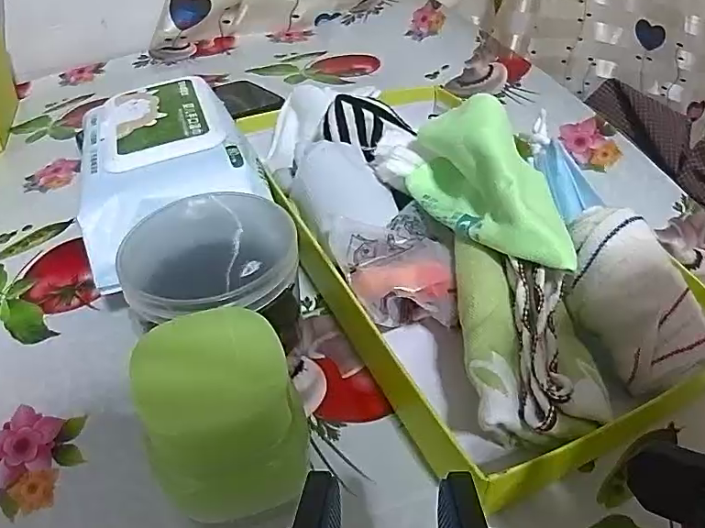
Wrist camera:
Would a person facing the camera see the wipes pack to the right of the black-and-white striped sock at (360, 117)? Yes
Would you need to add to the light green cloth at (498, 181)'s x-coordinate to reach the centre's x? No
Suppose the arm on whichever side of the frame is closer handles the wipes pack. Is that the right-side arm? No
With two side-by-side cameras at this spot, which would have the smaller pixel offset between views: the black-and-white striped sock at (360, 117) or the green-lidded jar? The black-and-white striped sock
